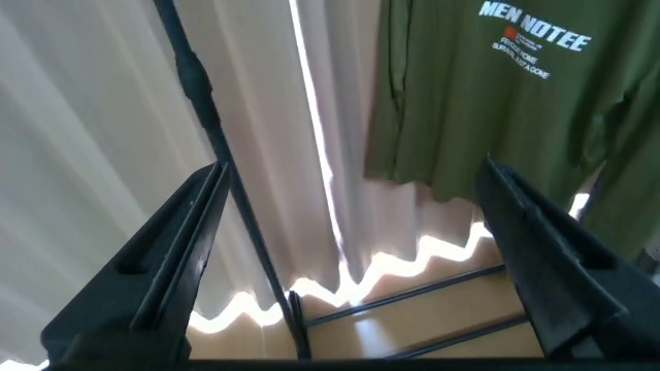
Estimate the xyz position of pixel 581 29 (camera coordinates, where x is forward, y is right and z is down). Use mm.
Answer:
(421, 314, -190)

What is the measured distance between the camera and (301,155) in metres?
0.74

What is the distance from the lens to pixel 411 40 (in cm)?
55.8

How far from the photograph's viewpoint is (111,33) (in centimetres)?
53.2

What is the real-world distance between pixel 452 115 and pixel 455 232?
567 mm

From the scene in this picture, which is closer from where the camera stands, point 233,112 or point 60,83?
point 60,83

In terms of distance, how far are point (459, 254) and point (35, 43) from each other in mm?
1125

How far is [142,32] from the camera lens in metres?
0.52

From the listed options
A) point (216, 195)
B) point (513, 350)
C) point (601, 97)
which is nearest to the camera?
point (216, 195)

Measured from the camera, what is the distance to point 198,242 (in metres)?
0.12

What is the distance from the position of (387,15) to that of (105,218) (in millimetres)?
703

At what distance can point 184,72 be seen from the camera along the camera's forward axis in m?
0.40

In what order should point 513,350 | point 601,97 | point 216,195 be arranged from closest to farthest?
point 216,195
point 601,97
point 513,350

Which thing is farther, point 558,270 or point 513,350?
point 513,350

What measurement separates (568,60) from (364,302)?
0.81 m

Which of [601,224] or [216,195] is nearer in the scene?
[216,195]

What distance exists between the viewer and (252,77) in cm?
63.7

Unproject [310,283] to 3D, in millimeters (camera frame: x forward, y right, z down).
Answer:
(1091, -51, 321)

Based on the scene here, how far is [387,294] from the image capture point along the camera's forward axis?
1.04 m

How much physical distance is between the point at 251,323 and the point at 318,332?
0.700ft

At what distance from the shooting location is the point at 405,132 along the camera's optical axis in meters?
0.67

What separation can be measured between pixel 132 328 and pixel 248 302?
41.77 inches

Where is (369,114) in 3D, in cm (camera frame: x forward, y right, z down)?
(71.7, 9.0, -14.4)
